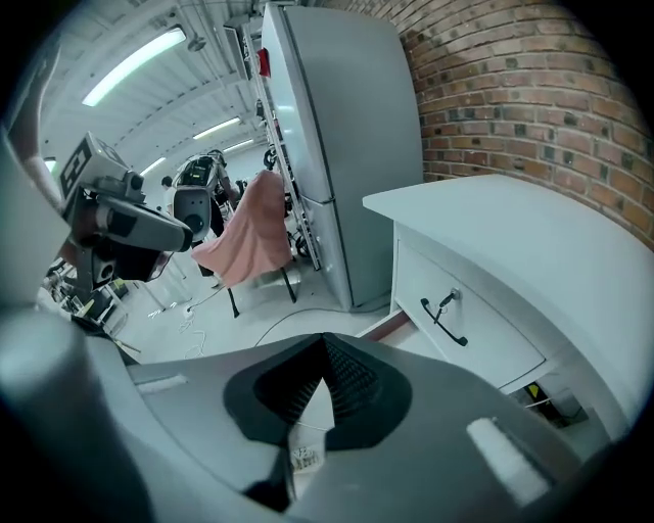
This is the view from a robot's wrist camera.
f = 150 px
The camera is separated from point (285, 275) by one thousand one hundred forty millimetres.
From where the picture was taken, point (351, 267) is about seven hundred fifty-nine millimetres away.
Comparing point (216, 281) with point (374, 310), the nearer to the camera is point (374, 310).
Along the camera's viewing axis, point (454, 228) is one hundred thirty-six millimetres out.
